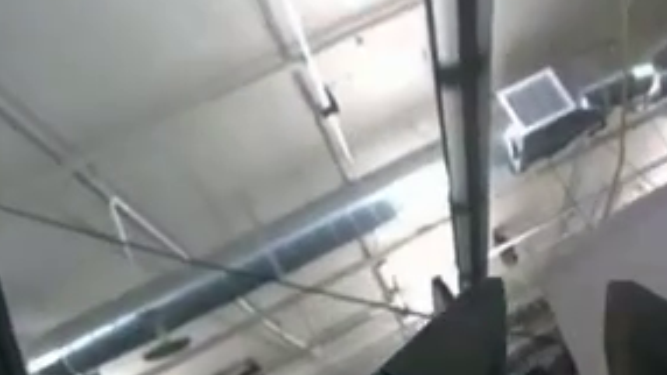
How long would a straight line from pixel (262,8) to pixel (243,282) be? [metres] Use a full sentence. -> Pixel (262,8) and pixel (243,282) are 1.9 meters apart.
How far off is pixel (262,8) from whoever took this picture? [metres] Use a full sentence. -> The z-distance from the camera to pixel (262,8) is 3.0 meters.
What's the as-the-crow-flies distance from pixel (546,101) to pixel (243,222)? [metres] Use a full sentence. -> The real-world distance between pixel (546,101) and pixel (243,222) is approximately 1.9 meters.
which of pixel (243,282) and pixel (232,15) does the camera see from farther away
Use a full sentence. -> Comparing pixel (232,15) and pixel (243,282), the more distant object is pixel (243,282).
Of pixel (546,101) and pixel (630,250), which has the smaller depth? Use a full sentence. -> Between pixel (546,101) and pixel (630,250), the lens is nearest to pixel (630,250).
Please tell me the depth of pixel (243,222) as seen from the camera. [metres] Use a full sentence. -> Relative to the camera, pixel (243,222) sits at a depth of 4.3 meters.
